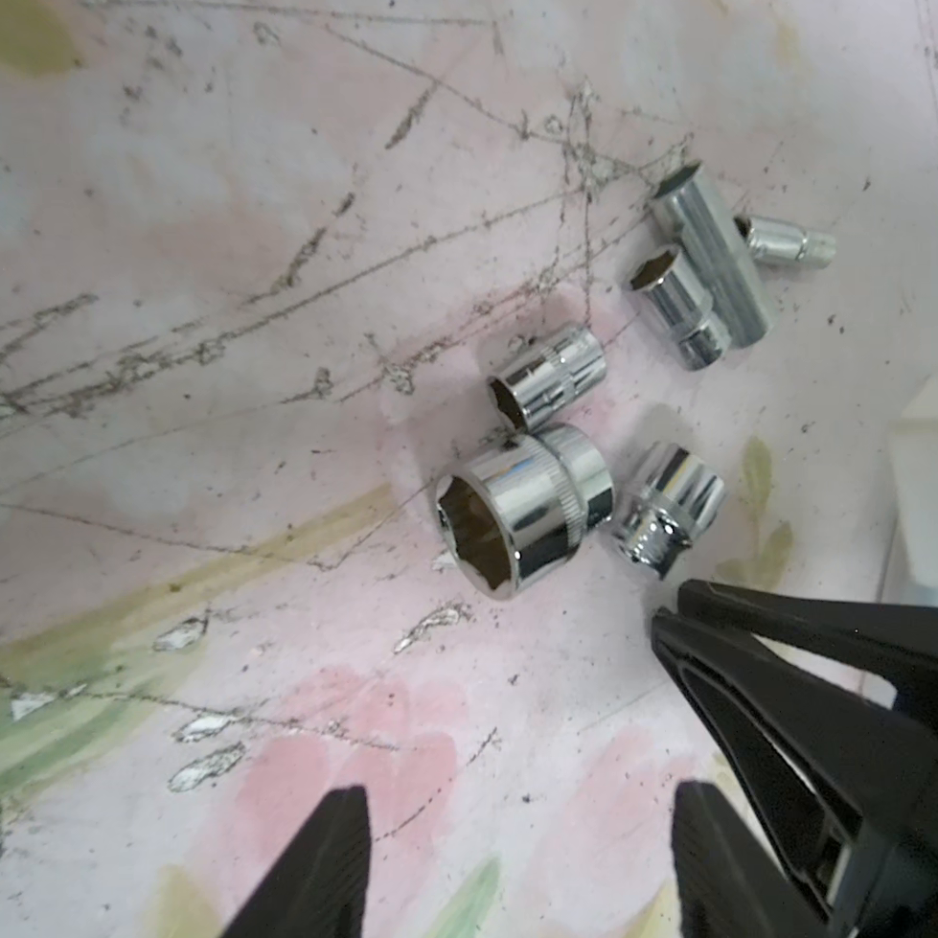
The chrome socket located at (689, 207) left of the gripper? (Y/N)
N.
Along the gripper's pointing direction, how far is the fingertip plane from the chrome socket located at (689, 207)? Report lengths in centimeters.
I'd say 11.1 centimeters.
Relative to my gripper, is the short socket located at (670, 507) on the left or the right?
Easy: right.
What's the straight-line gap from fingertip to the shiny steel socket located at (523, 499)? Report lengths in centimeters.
5.9 centimeters.
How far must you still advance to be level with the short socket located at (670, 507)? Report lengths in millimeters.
It's 92 millimeters.
